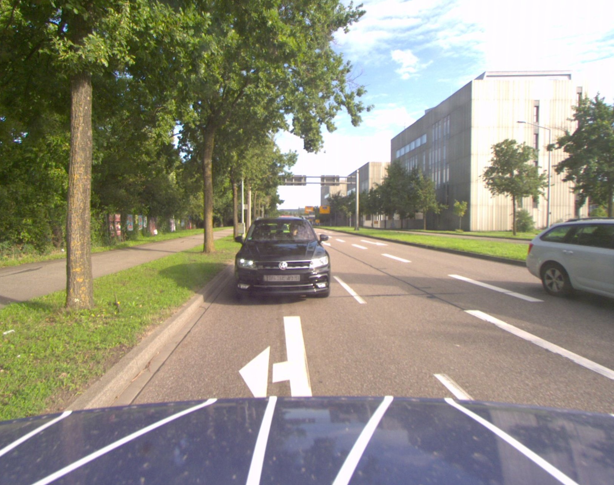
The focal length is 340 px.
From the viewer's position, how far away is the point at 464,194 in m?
58.1

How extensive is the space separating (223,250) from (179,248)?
277 centimetres

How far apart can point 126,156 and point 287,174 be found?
18.3 meters

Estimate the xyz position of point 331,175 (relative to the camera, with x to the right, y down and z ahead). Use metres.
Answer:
(2.53, -7.88, 39.98)

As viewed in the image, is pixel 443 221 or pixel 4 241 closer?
pixel 4 241

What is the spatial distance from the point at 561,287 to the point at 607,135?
2460 centimetres

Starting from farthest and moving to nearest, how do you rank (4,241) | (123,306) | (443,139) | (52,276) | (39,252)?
(443,139), (39,252), (4,241), (52,276), (123,306)

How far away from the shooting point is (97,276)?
8948 millimetres

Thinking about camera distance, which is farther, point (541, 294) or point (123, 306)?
point (541, 294)

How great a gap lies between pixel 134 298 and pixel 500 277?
950cm

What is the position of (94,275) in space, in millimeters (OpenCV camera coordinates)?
(-6023, 922, 9108)

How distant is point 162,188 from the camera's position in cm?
2389

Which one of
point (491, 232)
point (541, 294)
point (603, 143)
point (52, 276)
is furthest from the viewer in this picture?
point (491, 232)

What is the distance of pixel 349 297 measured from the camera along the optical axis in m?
7.53

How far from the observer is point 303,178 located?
130 feet

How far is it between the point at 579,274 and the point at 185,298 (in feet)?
23.2

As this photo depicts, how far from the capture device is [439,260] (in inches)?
556

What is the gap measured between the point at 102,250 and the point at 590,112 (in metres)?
32.4

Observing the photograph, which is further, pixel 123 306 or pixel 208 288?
pixel 208 288

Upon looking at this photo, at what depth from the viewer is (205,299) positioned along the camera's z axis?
6761 millimetres

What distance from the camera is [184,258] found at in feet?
44.0

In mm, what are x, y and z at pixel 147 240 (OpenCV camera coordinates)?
(-10690, -103, 21712)

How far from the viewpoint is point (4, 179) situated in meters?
9.98
